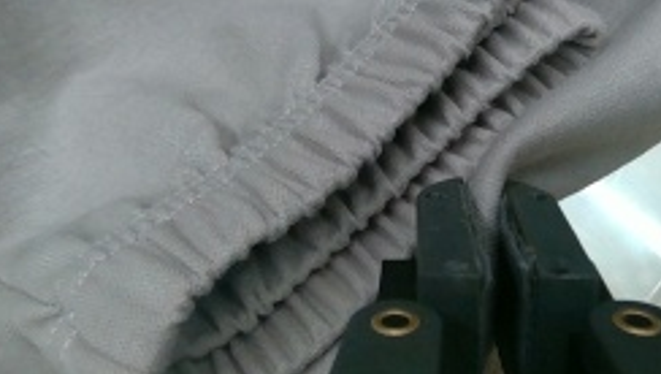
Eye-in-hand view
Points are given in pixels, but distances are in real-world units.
the spot at <339, 147> distance from the spot at <589, 275>:
0.049 m
the spot at <90, 169> distance from the spot at <570, 71>:
0.111 m
the spot at <513, 79> distance from the spot at <478, 326>:
0.048 m
closest to lens, the spot at <589, 275> or the spot at <339, 147>:
the spot at <589, 275>
